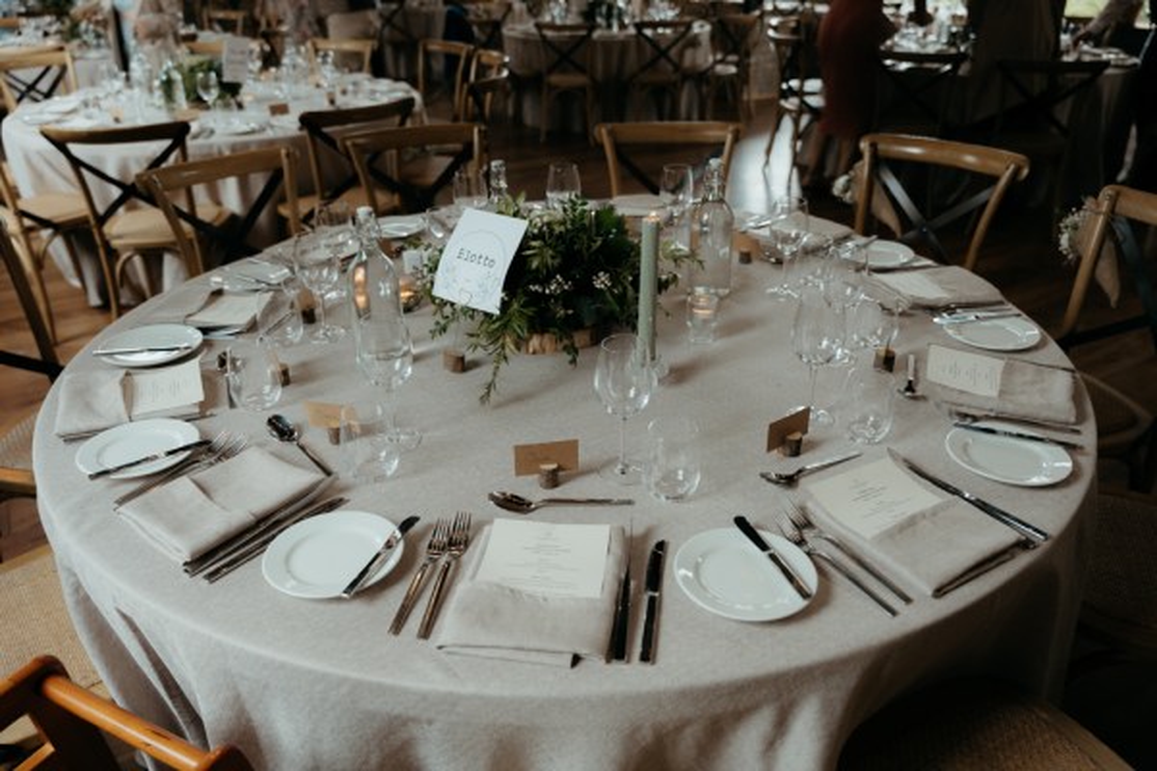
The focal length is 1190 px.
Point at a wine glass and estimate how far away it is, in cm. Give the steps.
Pixel: (623, 394)
Edges: (623, 334), (623, 482)
Size in the image = 482 - 334 = 148 px
Actual size ≈ 20.6 cm
Distance from the camera = focal length * actual size / size in the image = 1190 * 20.6 / 148 = 165.6 cm
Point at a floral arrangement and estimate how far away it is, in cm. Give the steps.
Pixel: (552, 284)
Edges: (434, 336), (689, 255)
Size in the image = sqrt((689 - 434)^2 + (336 - 255)^2) = 268 px
Actual size ≈ 41.7 cm
Distance from the camera = focal length * actual size / size in the image = 1190 * 41.7 / 268 = 185.2 cm
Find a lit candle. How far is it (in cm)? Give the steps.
Pixel: (648, 284)
Edges: (646, 357), (650, 212)
Size in the image = sqrt((650 - 646)^2 + (357 - 212)^2) = 145 px
Actual size ≈ 20.2 cm
Distance from the camera = focal length * actual size / size in the image = 1190 * 20.2 / 145 = 165.8 cm
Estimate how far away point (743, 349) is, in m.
1.959
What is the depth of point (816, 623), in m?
1.357
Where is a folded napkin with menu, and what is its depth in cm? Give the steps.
Pixel: (909, 525)
Edges: (803, 484), (1009, 556)
Size in the image = sqrt((1009 - 803)^2 + (556 - 484)^2) = 218 px
Actual size ≈ 27.3 cm
Distance from the camera = focal length * actual size / size in the image = 1190 * 27.3 / 218 = 149.0 cm
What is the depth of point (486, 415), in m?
1.766
